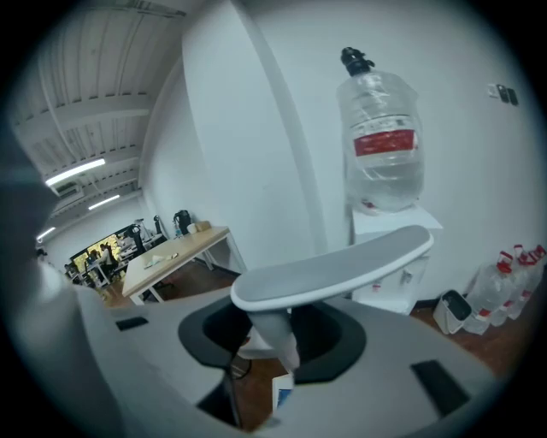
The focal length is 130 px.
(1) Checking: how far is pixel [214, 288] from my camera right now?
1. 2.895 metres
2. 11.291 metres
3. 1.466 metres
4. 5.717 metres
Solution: 3
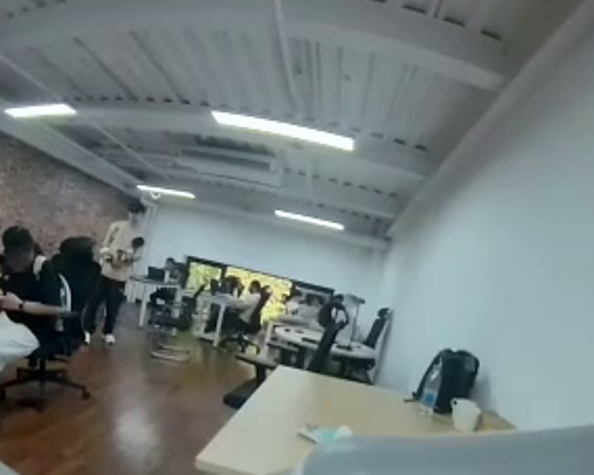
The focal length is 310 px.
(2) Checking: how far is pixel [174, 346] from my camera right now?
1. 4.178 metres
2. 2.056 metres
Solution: 1
